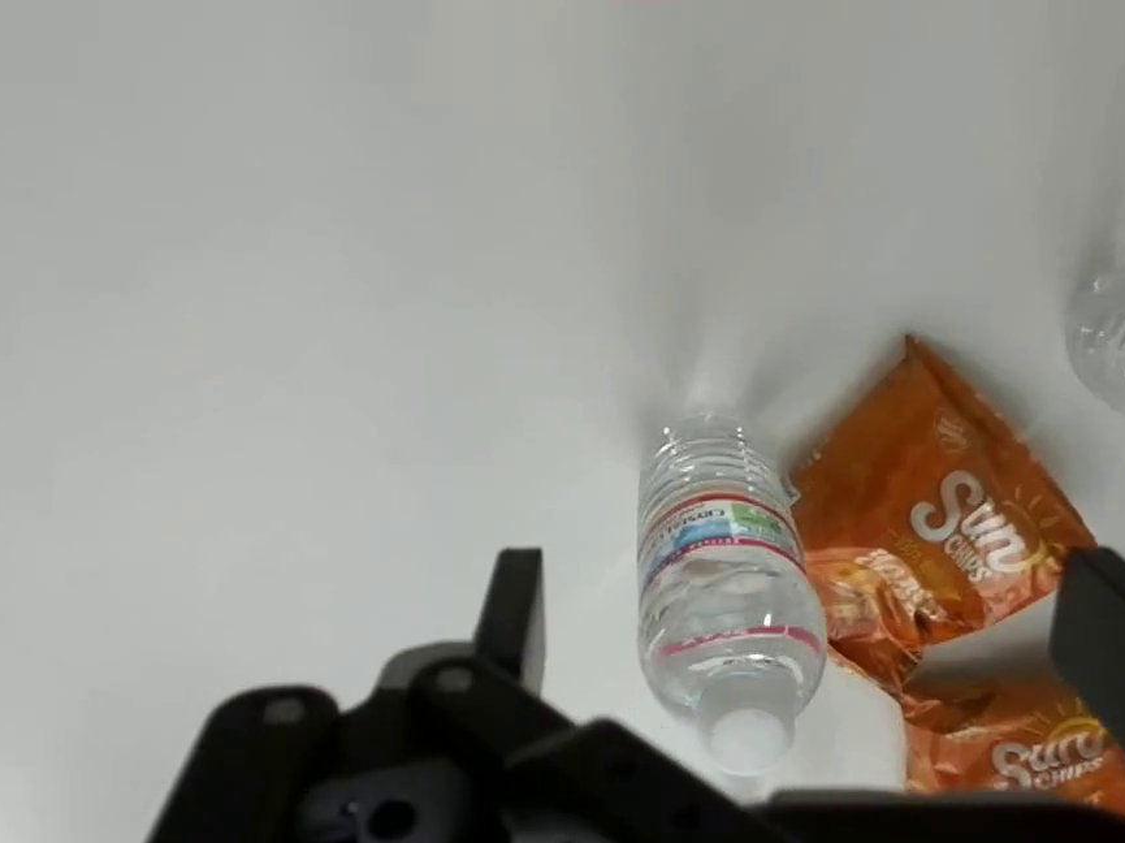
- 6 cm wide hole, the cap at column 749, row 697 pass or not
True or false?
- true
